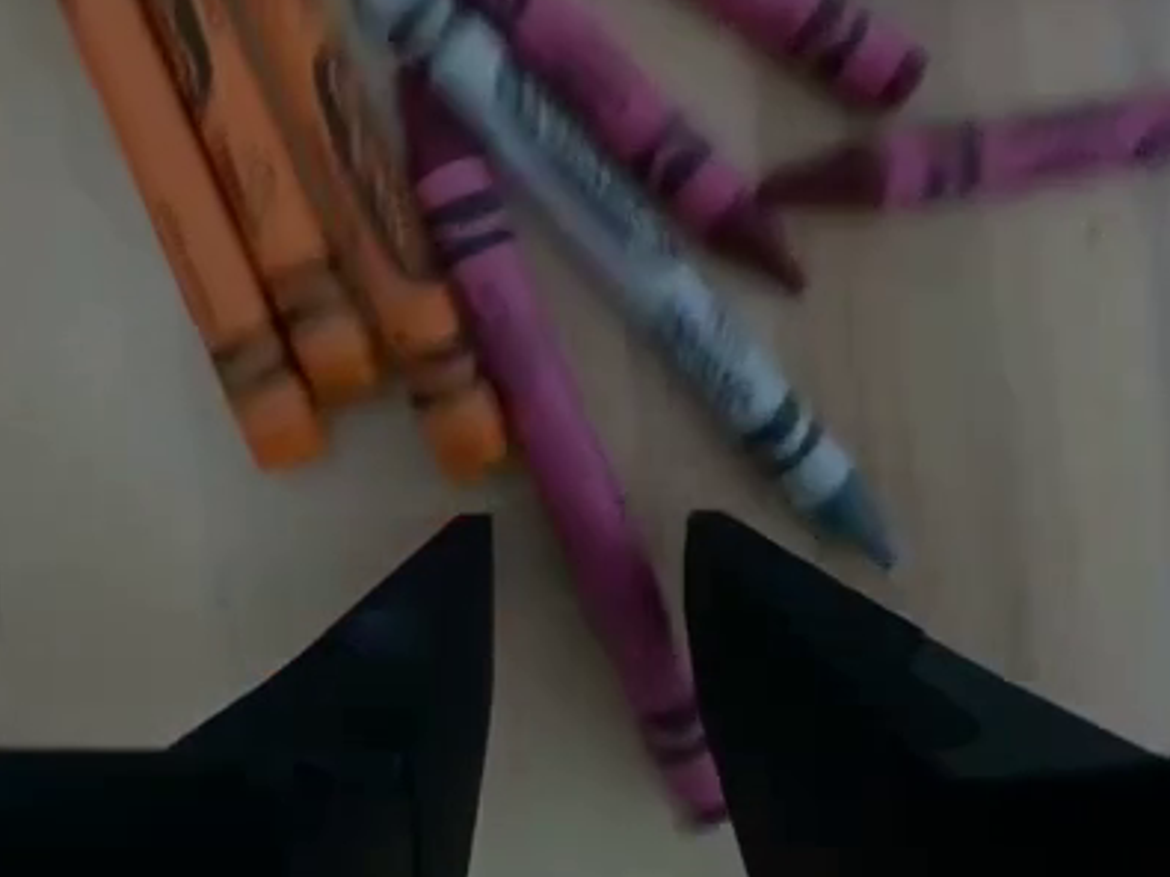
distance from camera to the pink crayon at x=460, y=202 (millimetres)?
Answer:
105
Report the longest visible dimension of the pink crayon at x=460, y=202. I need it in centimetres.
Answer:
9.1
